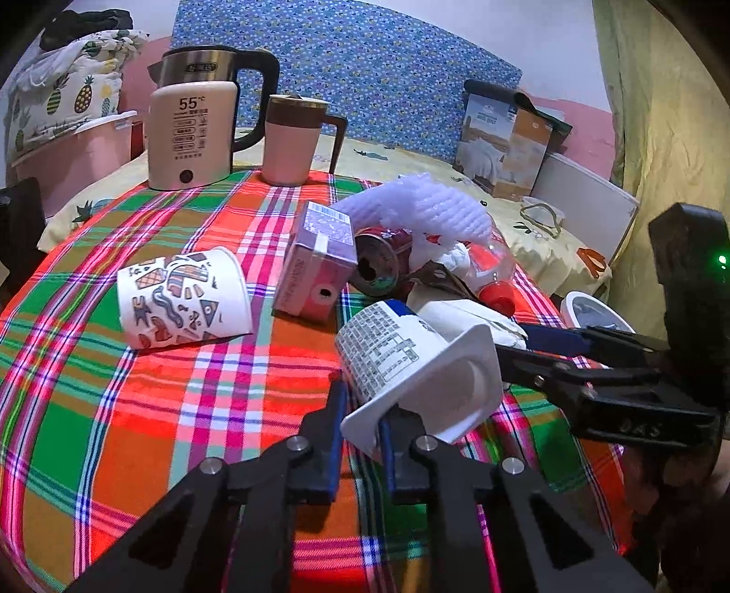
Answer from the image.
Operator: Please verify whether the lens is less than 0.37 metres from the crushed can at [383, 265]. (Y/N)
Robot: Y
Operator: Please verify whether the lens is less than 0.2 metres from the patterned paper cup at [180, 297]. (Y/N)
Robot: Y
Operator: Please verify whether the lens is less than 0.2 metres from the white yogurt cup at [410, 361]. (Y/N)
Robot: Y
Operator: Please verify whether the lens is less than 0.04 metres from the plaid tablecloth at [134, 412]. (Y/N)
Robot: N
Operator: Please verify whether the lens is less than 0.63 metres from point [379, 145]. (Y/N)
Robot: N
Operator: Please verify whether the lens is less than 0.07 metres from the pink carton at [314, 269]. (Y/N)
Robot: N
